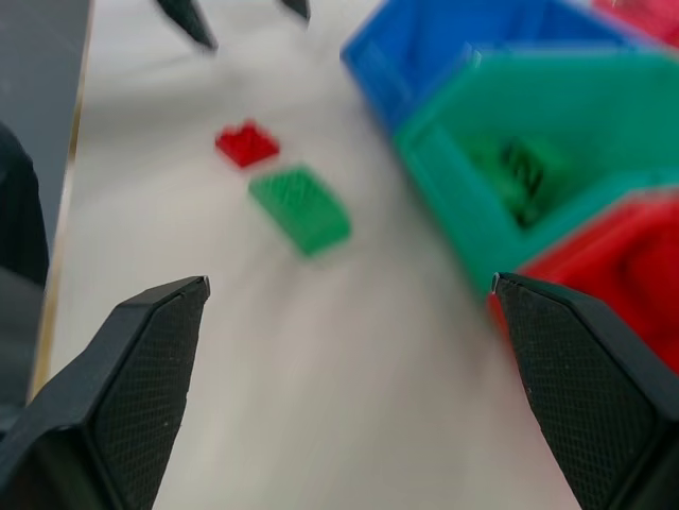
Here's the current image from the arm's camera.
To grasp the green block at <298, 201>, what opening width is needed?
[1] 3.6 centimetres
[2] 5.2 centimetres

1

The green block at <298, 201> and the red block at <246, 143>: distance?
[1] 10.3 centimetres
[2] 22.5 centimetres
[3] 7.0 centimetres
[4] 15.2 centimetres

3

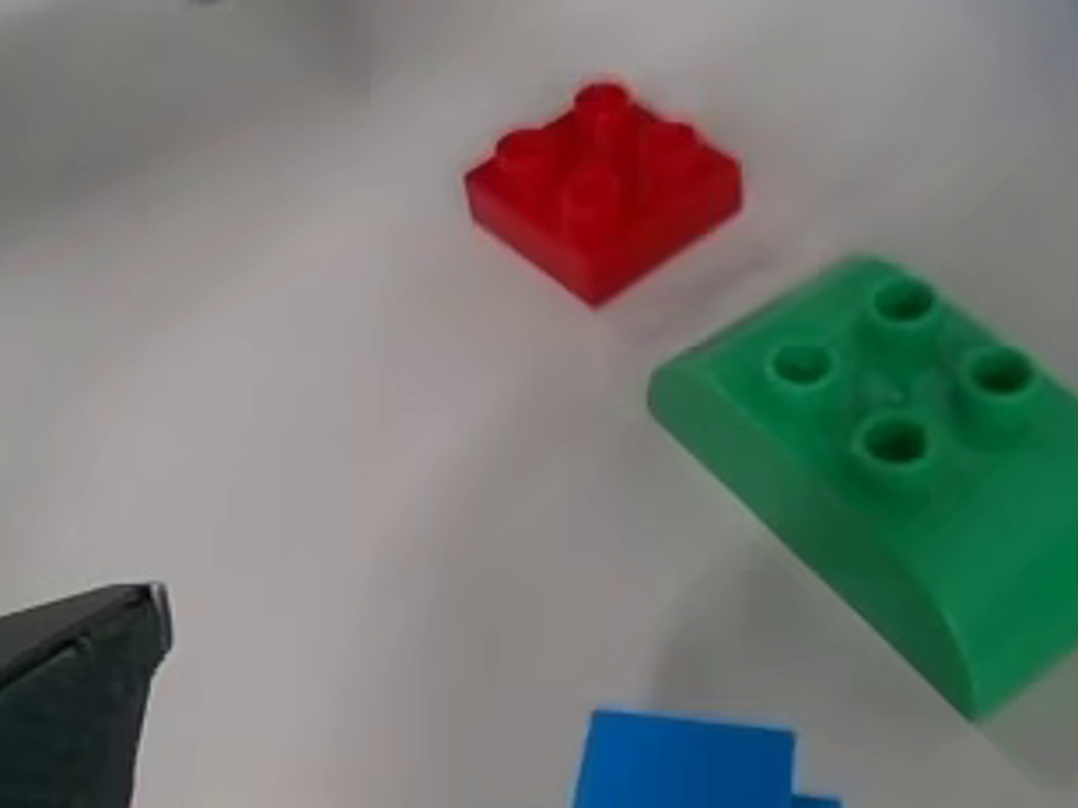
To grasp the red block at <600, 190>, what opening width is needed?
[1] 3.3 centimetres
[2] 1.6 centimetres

1

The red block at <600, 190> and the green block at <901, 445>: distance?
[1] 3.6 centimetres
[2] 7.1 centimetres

2

